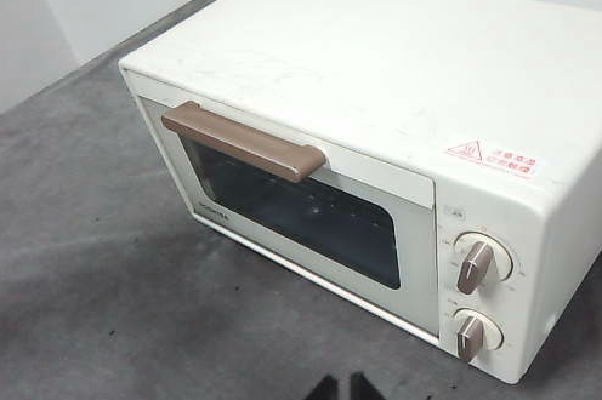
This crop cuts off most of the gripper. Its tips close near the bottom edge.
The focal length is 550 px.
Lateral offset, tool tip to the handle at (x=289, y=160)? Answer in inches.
About 1.3 inches to the left.
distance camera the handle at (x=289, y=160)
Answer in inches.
Looks like 13.7 inches.
